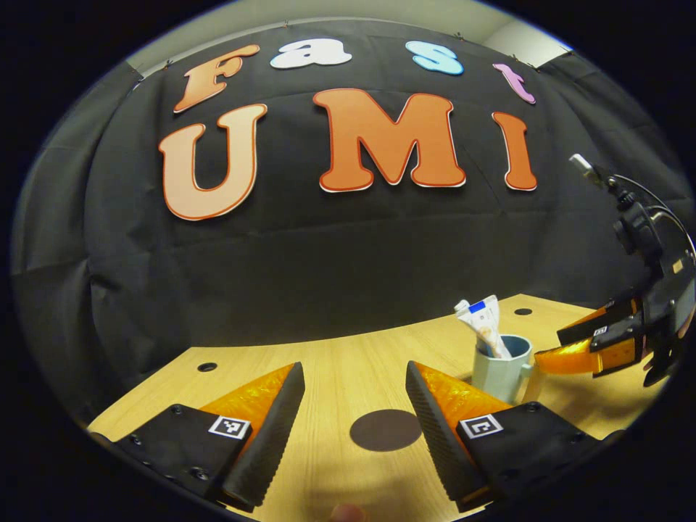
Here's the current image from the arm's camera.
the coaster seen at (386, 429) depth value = 22.7 cm
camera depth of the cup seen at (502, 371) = 19.9 cm
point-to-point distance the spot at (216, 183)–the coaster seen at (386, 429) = 60.6 cm
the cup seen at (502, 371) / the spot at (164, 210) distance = 73.1 cm
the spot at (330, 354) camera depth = 47.9 cm
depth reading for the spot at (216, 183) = 43.5 cm
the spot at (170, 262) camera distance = 45.0 cm
